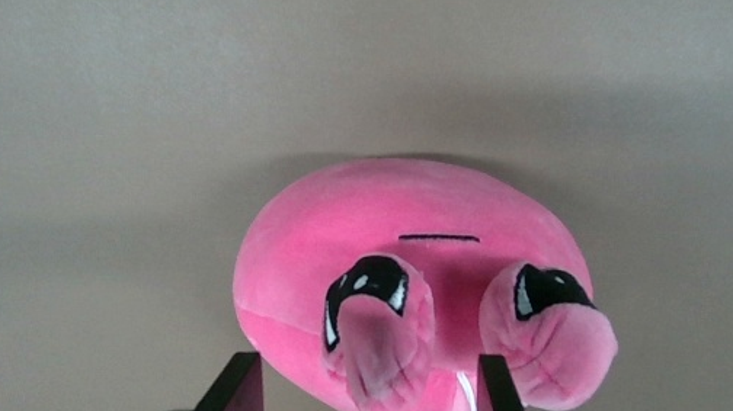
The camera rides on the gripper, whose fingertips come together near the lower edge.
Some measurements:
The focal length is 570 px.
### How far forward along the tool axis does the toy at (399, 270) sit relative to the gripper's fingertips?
About 1.9 inches

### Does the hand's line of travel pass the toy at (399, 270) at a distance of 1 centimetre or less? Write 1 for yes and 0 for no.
0

